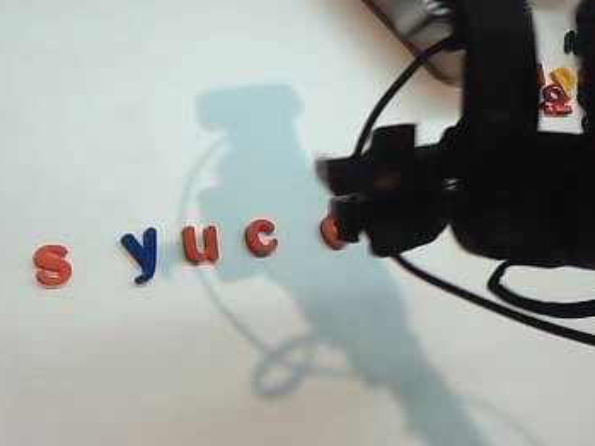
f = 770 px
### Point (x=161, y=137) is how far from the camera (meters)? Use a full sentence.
From where the picture was taken, point (x=161, y=137) is about 0.519 m away.

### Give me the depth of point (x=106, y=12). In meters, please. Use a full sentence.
The depth of point (x=106, y=12) is 0.528 m.

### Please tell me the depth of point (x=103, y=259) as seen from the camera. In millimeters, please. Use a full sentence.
Point (x=103, y=259) sits 475 mm from the camera.

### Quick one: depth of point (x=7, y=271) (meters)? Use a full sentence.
The distance from the camera to point (x=7, y=271) is 0.447 m.

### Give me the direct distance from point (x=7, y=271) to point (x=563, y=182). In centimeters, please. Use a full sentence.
The vector from point (x=7, y=271) to point (x=563, y=182) has a length of 30.9 cm.

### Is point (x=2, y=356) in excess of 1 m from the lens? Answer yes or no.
no

